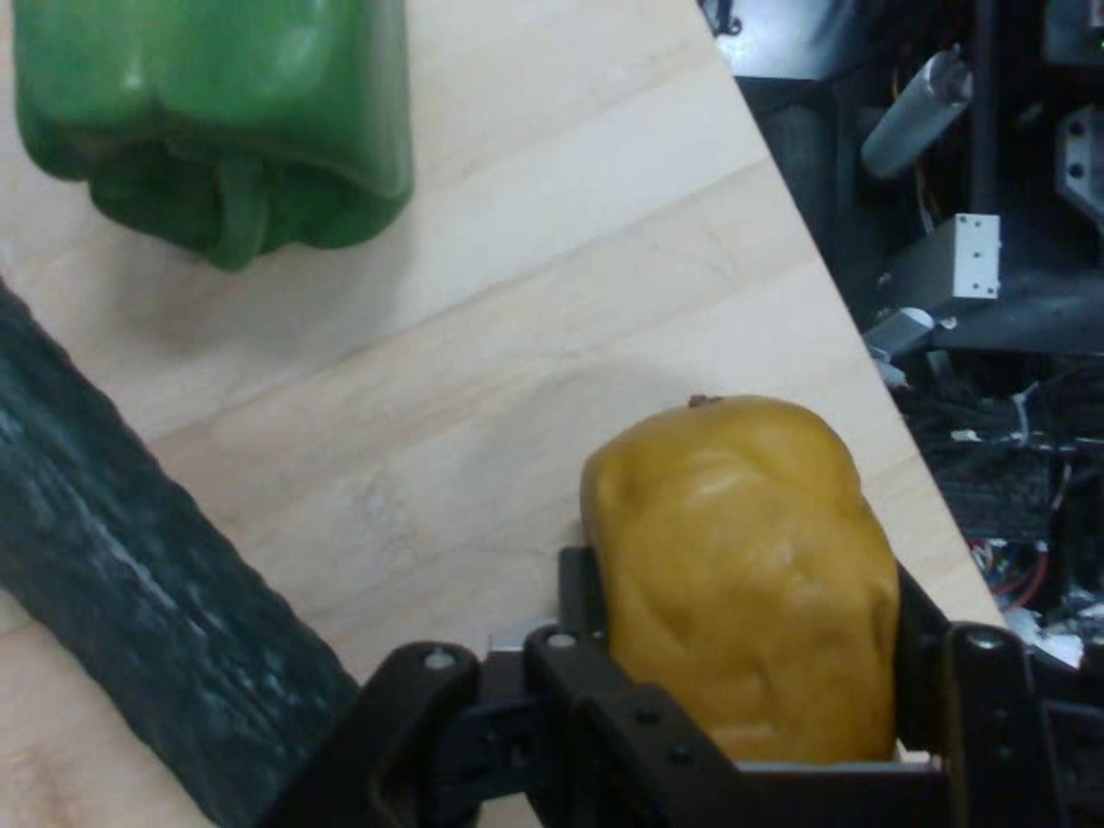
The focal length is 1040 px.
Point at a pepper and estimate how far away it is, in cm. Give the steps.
Position in the image: (214, 112)
Edge pixels: (21, 135), (409, 135)
Span in the image = 409 - 21 = 388 px
Actual span ≈ 6.6 cm
Distance = focal length × actual span / span in the image = 1040 × 6.6 / 388 = 17.7 cm
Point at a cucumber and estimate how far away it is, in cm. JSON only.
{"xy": [123, 606], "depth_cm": 18.7}
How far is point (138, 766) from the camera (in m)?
0.221
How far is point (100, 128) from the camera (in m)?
0.169
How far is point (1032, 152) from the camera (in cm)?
58.1
